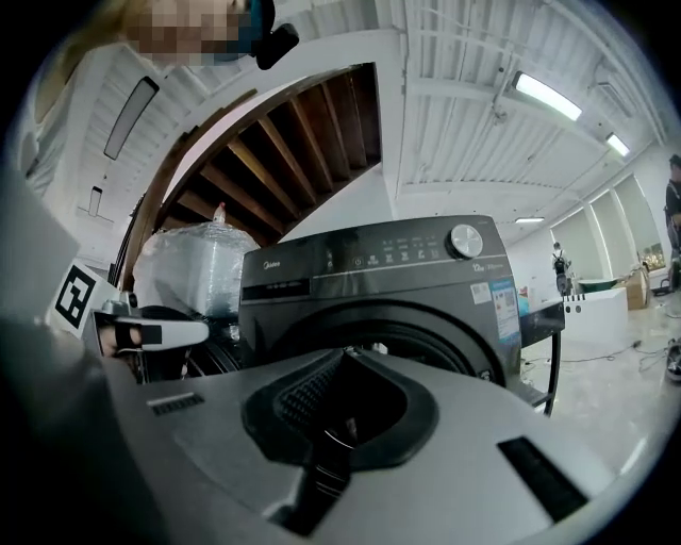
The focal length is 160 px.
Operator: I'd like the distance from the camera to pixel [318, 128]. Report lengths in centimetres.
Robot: 117
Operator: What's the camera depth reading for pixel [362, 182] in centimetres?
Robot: 191
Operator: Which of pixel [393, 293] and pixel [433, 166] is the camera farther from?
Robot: pixel [433, 166]
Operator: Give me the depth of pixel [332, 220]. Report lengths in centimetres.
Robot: 188
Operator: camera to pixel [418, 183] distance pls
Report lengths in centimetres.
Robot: 243
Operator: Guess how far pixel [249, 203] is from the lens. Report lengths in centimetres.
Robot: 134
